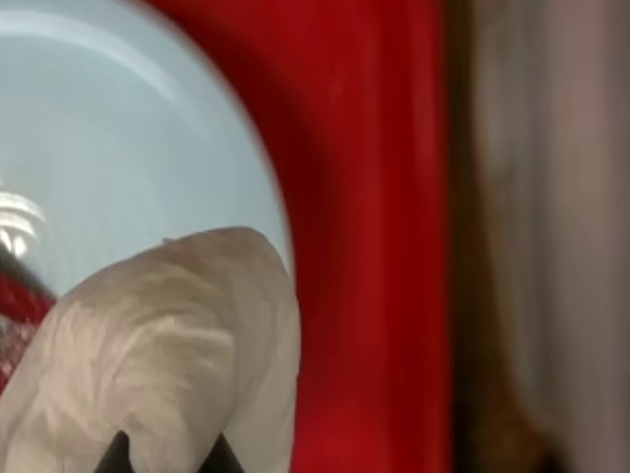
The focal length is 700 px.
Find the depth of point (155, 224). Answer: 208 mm.
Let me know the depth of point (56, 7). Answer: 184 mm.
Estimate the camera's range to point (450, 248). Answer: 208 mm.
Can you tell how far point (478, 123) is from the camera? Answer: 201 mm.
